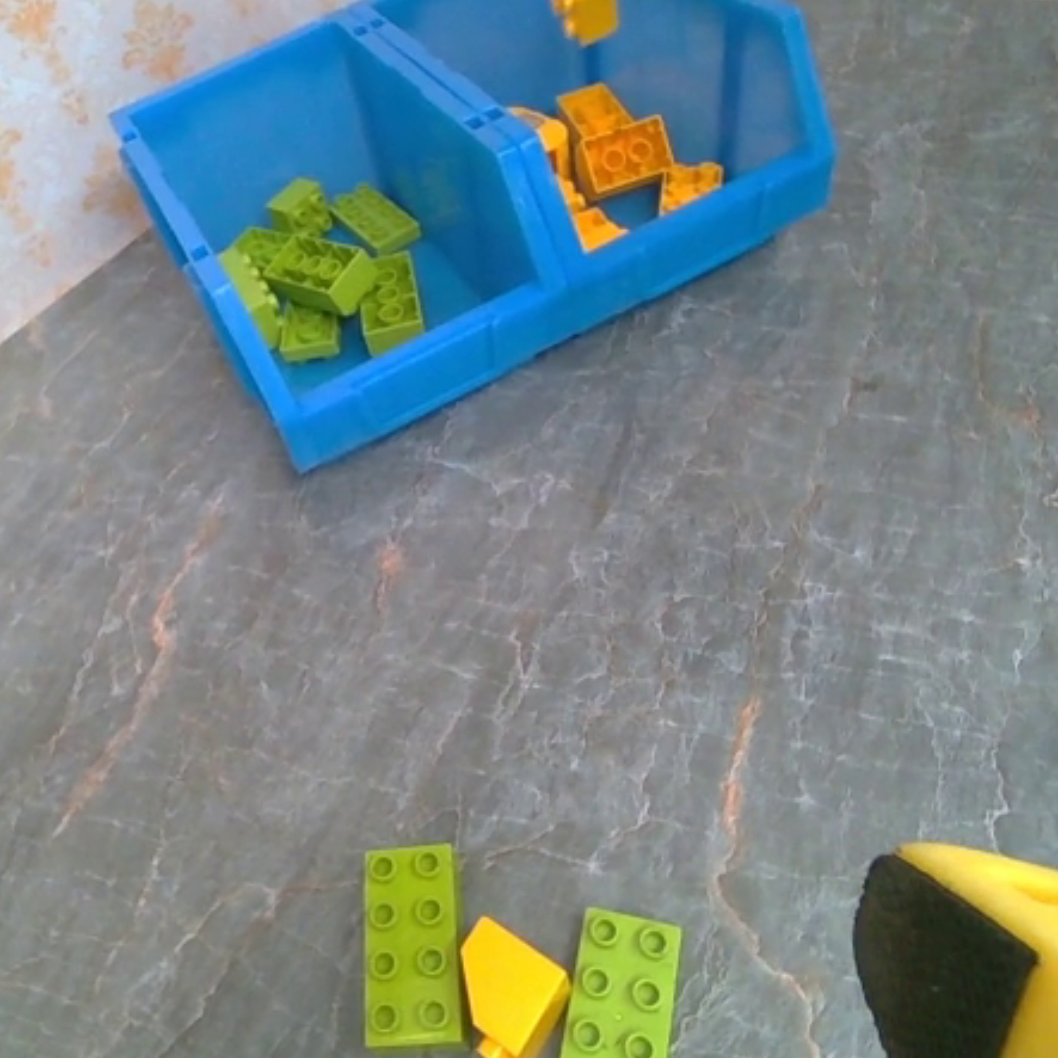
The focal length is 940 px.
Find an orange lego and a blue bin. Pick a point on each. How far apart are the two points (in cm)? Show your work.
Orange lego: at (519, 989), depth ≈ 28.6 cm
Blue bin: at (388, 94), depth ≈ 51.6 cm
Gap in the image plane ≈ 38.5 cm
Depth gap = 51.6 - 28.6 = 23.0 cm
Distance = √(gap in the image plane² + depth gap²) = √(38.5² + 23.0²) = 44.8 cm
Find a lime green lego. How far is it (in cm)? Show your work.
Position in the image: (414, 1006)
Opposite edges: (406, 848), (416, 1044)
Size in the image = √((416 - 406)² + (1044 - 848)²) = 196 px
Real size ≈ 6.2 cm
Distance from the camera = focal length · real size / size in the image = 940 · 6.2 / 196 = 29.7 cm
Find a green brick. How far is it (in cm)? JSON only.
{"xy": [361, 211], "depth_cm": 58.6}
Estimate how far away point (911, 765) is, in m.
0.330
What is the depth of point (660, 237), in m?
0.450
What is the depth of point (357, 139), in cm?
58.2
